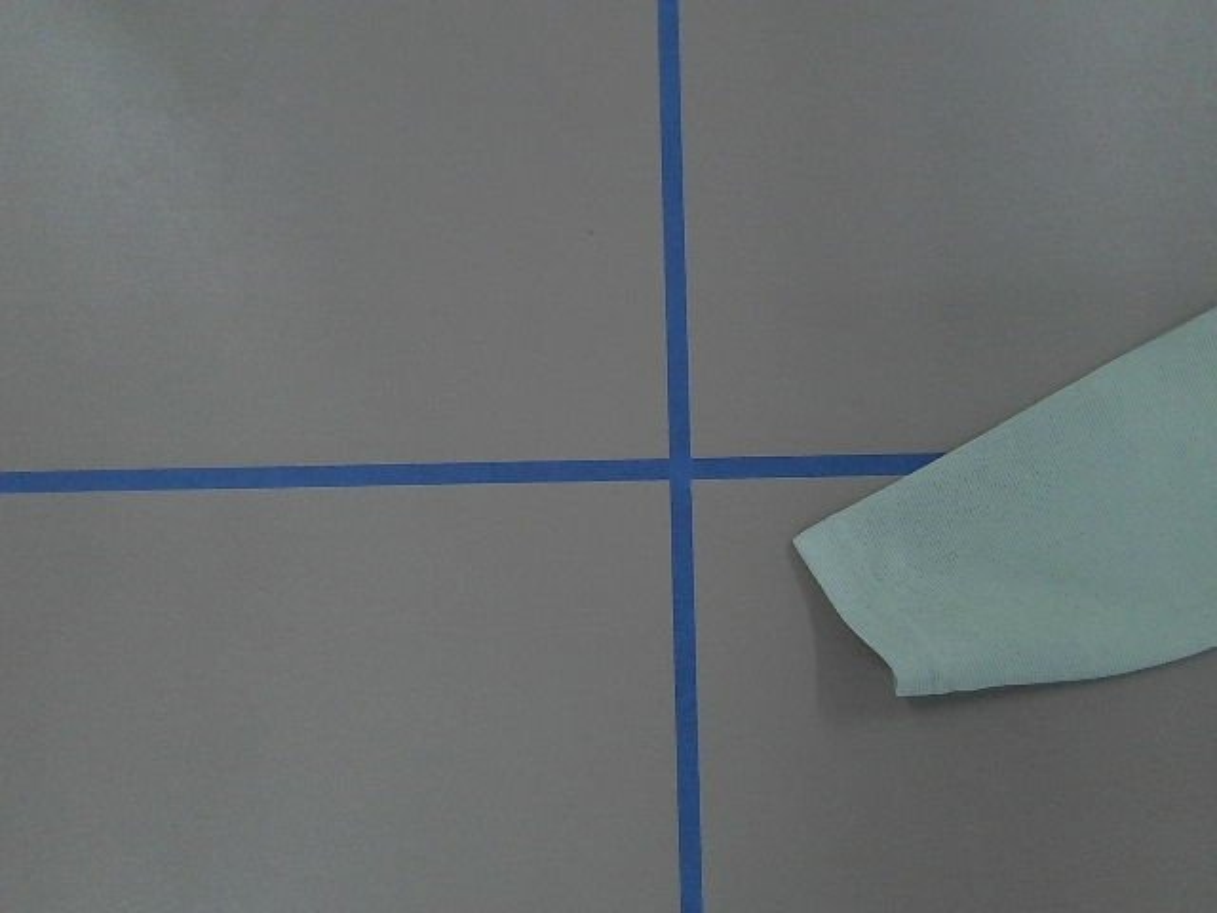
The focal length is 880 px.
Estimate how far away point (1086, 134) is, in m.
0.418
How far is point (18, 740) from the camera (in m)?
0.399
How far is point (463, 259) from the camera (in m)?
0.416
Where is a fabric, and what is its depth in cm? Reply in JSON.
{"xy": [1046, 552], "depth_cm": 40.1}
